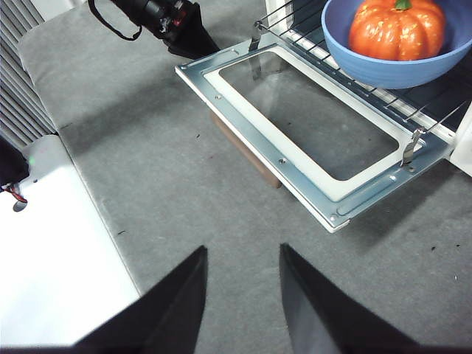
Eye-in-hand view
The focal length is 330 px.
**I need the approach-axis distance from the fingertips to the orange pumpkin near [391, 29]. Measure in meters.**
Still 0.212 meters.

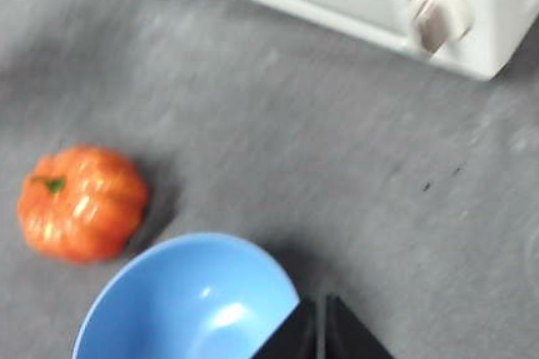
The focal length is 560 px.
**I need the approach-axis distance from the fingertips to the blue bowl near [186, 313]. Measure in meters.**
Still 0.201 meters.

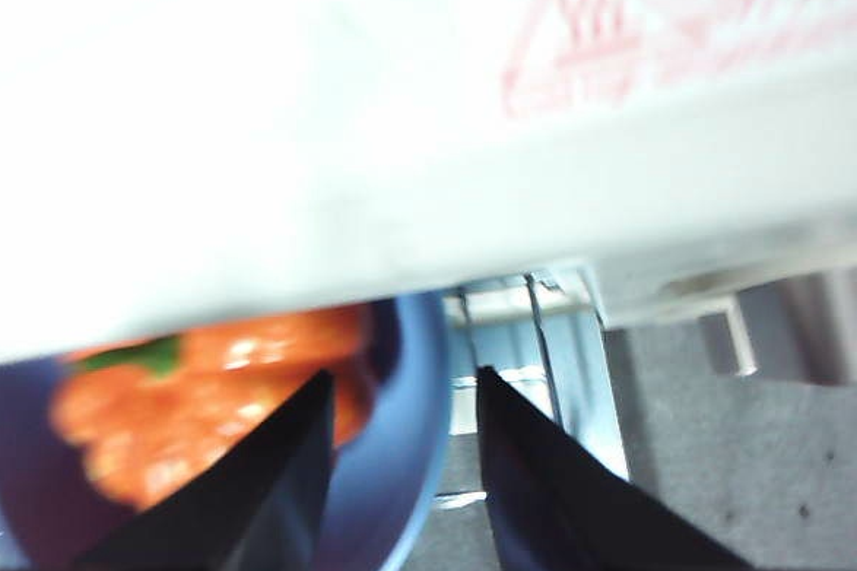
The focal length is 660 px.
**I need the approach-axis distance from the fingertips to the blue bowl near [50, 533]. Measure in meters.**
Still 0.027 meters.

